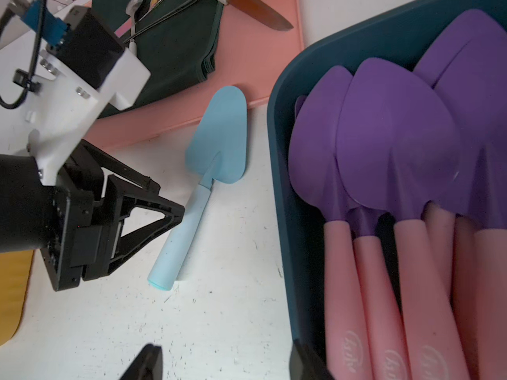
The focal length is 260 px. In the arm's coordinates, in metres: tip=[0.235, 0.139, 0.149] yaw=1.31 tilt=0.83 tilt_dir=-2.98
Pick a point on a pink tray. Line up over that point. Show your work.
Pink tray: pixel (257, 50)
Going straight down, the gripper lands at: (295, 317)
Gap right in the picture ~ -0.022 m
Gap up in the picture ~ 0.256 m
Picture right, in the arm's axes = (cos(yaw), sin(yaw)) = (cos(1.31), sin(1.31)) = (0.258, 0.966)
Picture up, in the arm's axes = (-sin(yaw), cos(yaw)) = (-0.966, 0.258)
Move = gap right * picture right + gap up * picture up = -0.022 * (0.258, 0.966) + 0.256 * (-0.966, 0.258) = (-0.253, 0.045) m
Target = tip + move = (0.235, 0.139) + (-0.253, 0.045) = (-0.018, 0.184) m
Distance to move = sqrt((-0.253)**2 + 0.045**2) = 0.257 m
Lined up to begin with (within 0.02 m)? 0.257 >= 0.02, so no
